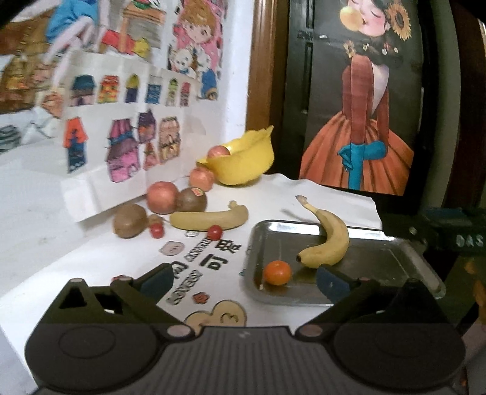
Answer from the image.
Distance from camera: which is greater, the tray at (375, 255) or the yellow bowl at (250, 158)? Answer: I think the yellow bowl.
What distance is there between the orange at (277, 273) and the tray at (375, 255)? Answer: 0.197 m
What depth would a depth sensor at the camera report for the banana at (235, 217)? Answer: Roughly 0.393 m from the viewpoint.
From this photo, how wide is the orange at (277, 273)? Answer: That'd be about 0.035 m.
